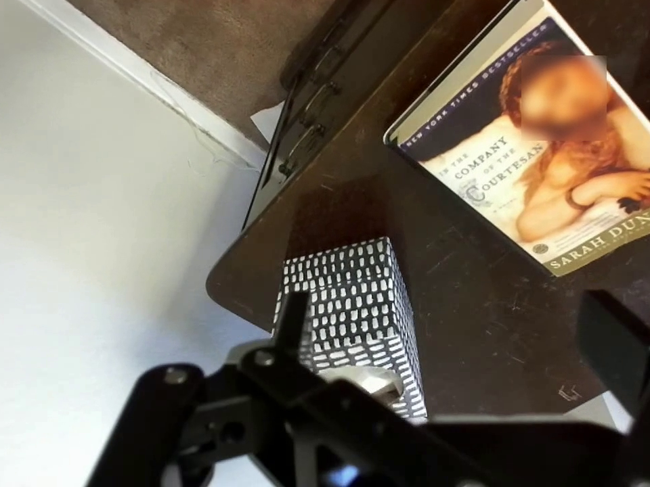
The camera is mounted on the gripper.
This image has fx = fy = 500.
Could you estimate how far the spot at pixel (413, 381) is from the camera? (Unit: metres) That's 0.411 m.
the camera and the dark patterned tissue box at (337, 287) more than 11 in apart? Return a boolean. true
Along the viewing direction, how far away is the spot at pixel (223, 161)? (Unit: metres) Roughly 1.173 m.
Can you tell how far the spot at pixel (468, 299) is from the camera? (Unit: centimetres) Around 52.6 cm.
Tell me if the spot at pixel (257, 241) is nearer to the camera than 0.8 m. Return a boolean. true
